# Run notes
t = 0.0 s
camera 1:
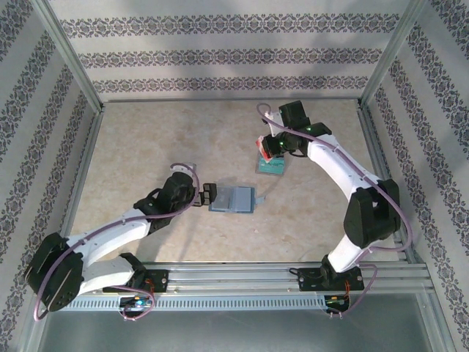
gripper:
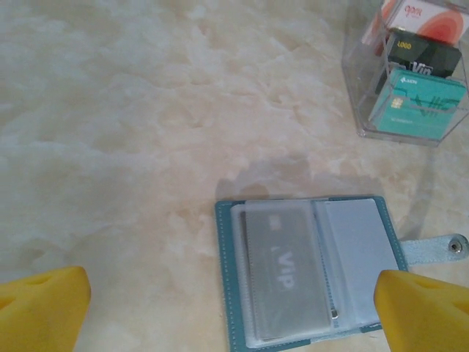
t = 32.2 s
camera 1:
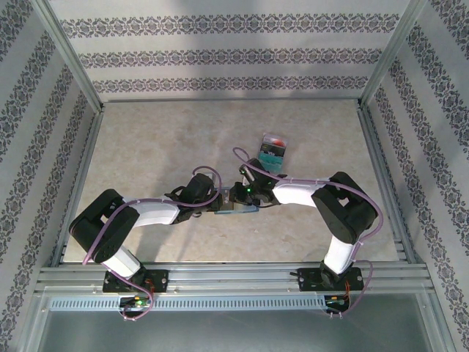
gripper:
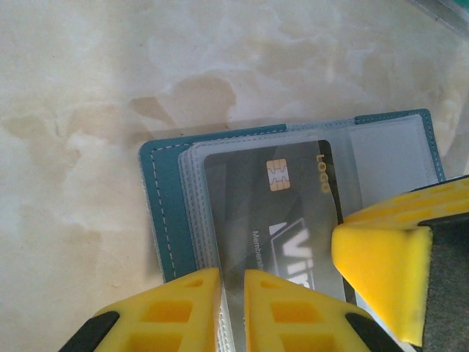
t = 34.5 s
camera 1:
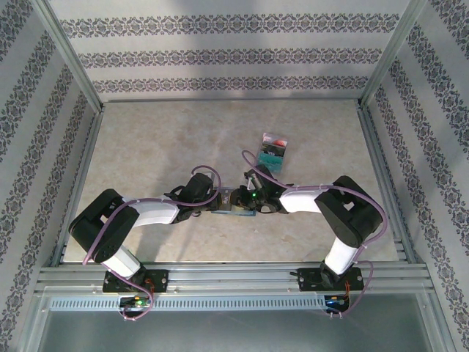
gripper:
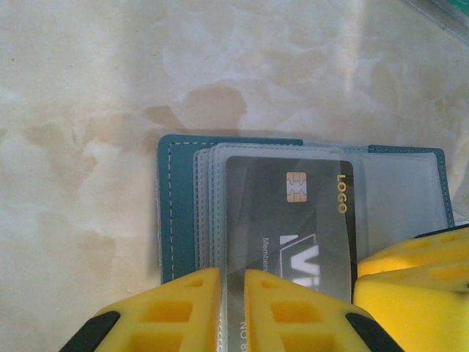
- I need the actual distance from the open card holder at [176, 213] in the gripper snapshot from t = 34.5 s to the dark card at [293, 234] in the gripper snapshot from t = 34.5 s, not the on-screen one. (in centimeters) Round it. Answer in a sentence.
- Measured in 3D, the distance from the open card holder at [176, 213] in the gripper snapshot from t = 34.5 s to the dark card at [293, 234] in the gripper snapshot from t = 34.5 s is 4cm.
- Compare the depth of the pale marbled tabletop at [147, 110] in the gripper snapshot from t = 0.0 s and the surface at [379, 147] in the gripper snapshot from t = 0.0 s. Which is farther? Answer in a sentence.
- For the pale marbled tabletop at [147, 110] in the gripper snapshot from t = 0.0 s versus the surface at [379, 147] in the gripper snapshot from t = 0.0 s, the deeper object is the surface at [379, 147] in the gripper snapshot from t = 0.0 s.
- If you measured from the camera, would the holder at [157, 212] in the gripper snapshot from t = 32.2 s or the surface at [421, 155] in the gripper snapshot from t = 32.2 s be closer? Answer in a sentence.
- Of the holder at [157, 212] in the gripper snapshot from t = 32.2 s and the surface at [421, 155] in the gripper snapshot from t = 32.2 s, the shallower in depth is the holder at [157, 212] in the gripper snapshot from t = 32.2 s.
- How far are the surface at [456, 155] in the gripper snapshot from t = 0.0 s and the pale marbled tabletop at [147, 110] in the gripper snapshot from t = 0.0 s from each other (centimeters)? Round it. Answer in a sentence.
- Between the surface at [456, 155] in the gripper snapshot from t = 0.0 s and the pale marbled tabletop at [147, 110] in the gripper snapshot from t = 0.0 s, the distance is 34cm.
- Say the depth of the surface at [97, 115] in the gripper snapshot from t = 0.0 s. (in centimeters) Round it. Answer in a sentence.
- Judging by eye, the surface at [97, 115] in the gripper snapshot from t = 0.0 s is 22cm from the camera.
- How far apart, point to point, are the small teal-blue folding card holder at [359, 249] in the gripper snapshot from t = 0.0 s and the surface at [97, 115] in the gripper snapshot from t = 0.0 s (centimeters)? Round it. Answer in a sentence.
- The small teal-blue folding card holder at [359, 249] in the gripper snapshot from t = 0.0 s and the surface at [97, 115] in the gripper snapshot from t = 0.0 s sit about 23cm from each other.
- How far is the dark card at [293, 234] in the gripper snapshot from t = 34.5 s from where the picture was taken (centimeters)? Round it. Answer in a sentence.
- The depth of the dark card at [293, 234] in the gripper snapshot from t = 34.5 s is 11cm.
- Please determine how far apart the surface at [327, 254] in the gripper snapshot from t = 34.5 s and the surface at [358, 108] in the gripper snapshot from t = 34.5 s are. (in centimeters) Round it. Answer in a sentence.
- Taking depth into account, the surface at [327, 254] in the gripper snapshot from t = 34.5 s and the surface at [358, 108] in the gripper snapshot from t = 34.5 s are 8cm apart.
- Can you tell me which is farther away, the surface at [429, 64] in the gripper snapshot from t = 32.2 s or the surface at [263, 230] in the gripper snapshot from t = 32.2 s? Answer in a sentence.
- Of the surface at [429, 64] in the gripper snapshot from t = 32.2 s and the surface at [263, 230] in the gripper snapshot from t = 32.2 s, the one sitting further away is the surface at [429, 64] in the gripper snapshot from t = 32.2 s.
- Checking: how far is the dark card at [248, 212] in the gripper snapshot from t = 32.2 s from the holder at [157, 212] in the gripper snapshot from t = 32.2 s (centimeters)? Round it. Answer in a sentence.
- Going straight from the dark card at [248, 212] in the gripper snapshot from t = 32.2 s to the holder at [157, 212] in the gripper snapshot from t = 32.2 s covers 3cm.
